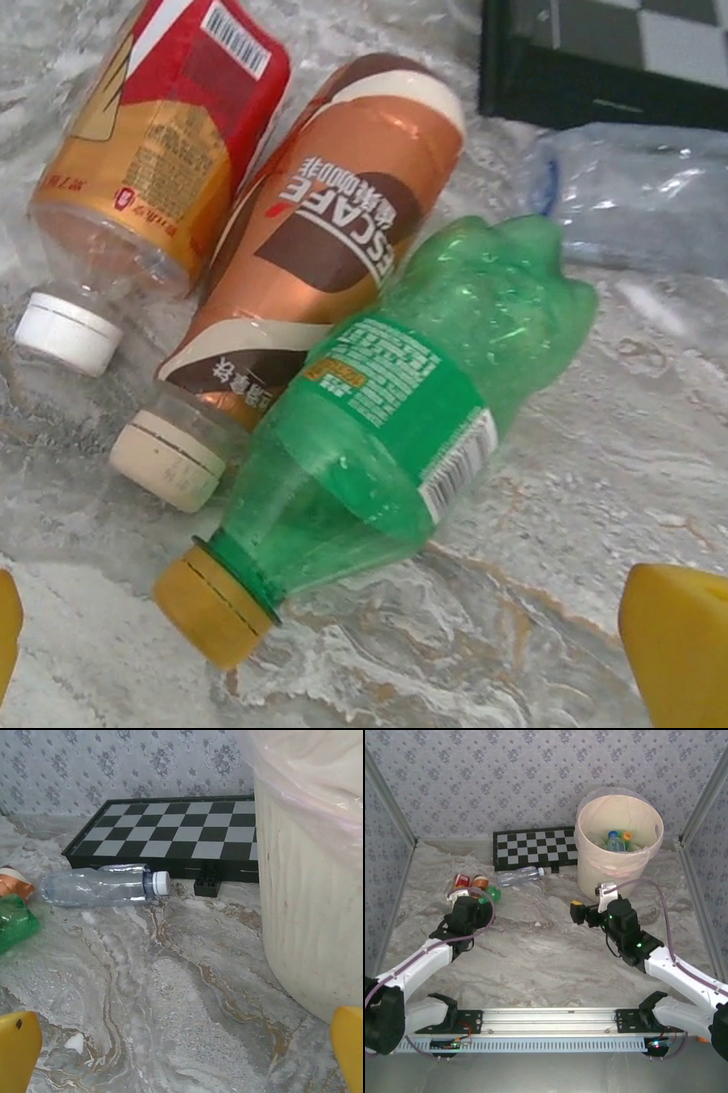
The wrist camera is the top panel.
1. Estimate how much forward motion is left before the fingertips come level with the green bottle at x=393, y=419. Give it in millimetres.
63 mm.
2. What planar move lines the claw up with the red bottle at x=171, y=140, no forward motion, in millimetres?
Needs 45 mm left and 56 mm up to point at the red bottle at x=171, y=140.
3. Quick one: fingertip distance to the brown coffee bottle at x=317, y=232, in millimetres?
My estimate: 118 mm.
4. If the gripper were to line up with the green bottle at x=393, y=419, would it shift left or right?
Easy: right.
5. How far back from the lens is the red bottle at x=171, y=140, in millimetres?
I'd say 188 mm.
